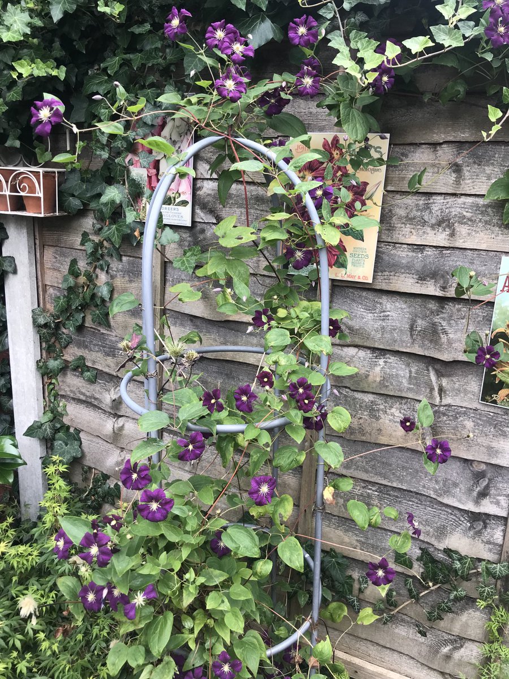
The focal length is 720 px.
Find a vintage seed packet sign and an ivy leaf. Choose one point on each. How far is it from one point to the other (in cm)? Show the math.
Vintage seed packet sign: pixel (372, 201), depth ≈ 137.2 cm
Ivy leaf: pixel (260, 30), depth ≈ 134.9 cm
Gap across the image ≈ 38.0 cm
Depth gap = 137.2 − 134.9 = 2.3 cm
Total distance = √(gap across the image² + depth gap²) = √(38.0² + 2.3²) = 38.1 cm
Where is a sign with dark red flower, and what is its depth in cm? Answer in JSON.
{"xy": [347, 198], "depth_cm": 125.6}
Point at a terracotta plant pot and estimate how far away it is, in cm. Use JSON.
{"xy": [35, 189], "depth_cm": 168.7}
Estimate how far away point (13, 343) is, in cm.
194.0
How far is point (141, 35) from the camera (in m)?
1.536
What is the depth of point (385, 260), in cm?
139.4
